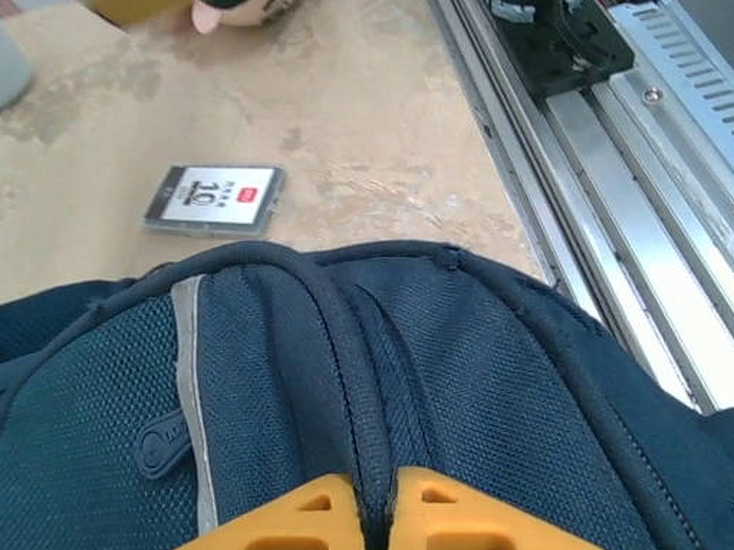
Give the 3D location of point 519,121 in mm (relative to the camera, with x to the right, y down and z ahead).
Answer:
(99, -100, 366)

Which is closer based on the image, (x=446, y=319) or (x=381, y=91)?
(x=446, y=319)

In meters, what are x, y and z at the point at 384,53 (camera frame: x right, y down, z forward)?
(0.013, -0.168, 0.431)

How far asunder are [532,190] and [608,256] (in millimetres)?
65

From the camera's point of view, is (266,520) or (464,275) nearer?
(266,520)

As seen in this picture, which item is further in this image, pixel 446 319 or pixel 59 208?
pixel 59 208

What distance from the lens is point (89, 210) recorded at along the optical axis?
0.40 metres

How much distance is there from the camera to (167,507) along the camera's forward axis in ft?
0.42

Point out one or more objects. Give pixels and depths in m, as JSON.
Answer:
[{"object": "red label", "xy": [247, 196], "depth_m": 0.360}, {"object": "student bag", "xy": [489, 382], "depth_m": 0.119}]

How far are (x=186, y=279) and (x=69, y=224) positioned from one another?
0.30 metres

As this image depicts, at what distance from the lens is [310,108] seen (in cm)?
41.1

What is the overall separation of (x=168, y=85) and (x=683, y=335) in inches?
16.42

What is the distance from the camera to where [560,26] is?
0.38 metres

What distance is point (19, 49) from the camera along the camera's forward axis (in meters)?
0.50

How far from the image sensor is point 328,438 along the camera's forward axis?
10.0 cm

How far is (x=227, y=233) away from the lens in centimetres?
34.9

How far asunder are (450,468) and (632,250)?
0.23 meters

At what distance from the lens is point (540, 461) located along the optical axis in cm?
10.7
